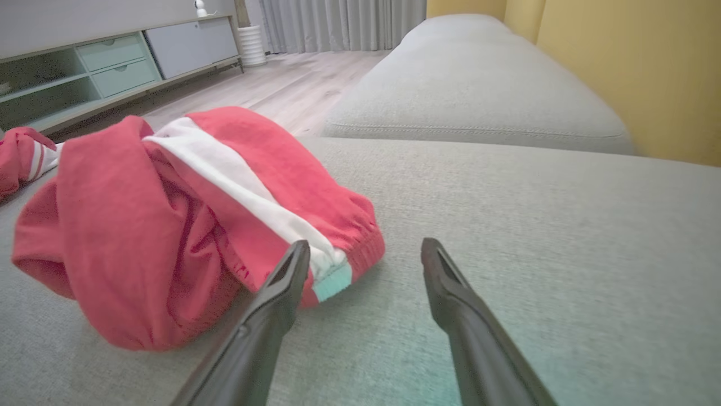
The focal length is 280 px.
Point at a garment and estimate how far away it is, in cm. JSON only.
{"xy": [169, 225], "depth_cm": 12.4}
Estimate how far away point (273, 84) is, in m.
2.228
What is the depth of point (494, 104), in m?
0.480
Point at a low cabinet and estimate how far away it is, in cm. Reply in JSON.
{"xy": [112, 62], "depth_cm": 162.7}
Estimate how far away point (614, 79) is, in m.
0.550
